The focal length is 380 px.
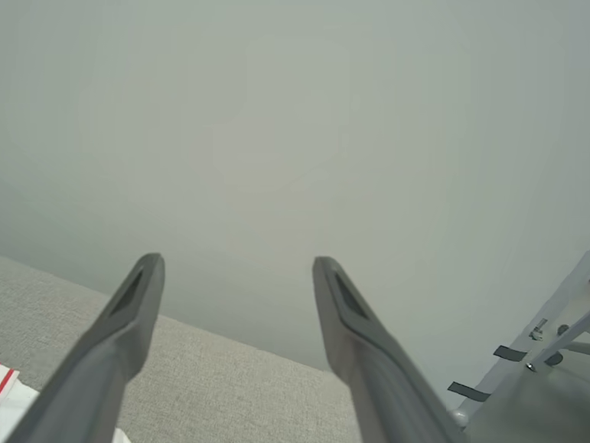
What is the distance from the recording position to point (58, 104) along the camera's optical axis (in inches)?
20.25

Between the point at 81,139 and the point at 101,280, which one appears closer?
the point at 81,139

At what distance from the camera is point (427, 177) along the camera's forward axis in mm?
536

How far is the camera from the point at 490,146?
1.697 ft

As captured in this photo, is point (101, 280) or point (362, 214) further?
point (101, 280)

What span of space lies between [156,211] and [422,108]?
1.312 ft

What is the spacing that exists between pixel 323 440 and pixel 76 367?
0.343 metres

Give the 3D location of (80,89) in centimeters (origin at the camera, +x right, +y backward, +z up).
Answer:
(-31.1, -50.6, 19.5)

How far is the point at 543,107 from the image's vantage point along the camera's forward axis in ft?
1.634

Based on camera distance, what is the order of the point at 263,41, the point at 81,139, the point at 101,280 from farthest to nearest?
1. the point at 101,280
2. the point at 81,139
3. the point at 263,41

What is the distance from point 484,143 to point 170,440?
1.599ft

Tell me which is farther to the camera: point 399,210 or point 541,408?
point 541,408

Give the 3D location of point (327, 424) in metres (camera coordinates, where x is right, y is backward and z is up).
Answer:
(0.031, -0.371, -0.198)

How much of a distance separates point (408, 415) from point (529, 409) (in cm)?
164.1

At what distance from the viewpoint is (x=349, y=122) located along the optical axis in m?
0.512

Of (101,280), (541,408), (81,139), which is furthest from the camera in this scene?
(541,408)

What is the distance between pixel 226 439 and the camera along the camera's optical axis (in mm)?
303

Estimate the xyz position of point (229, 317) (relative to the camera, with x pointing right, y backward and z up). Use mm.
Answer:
(-113, -634, -166)

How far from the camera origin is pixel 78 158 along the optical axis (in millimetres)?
544

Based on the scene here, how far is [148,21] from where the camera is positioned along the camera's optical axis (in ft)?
1.546

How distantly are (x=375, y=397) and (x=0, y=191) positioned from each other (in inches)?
28.77

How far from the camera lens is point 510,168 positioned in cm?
52.7

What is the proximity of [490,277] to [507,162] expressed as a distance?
16.6 centimetres
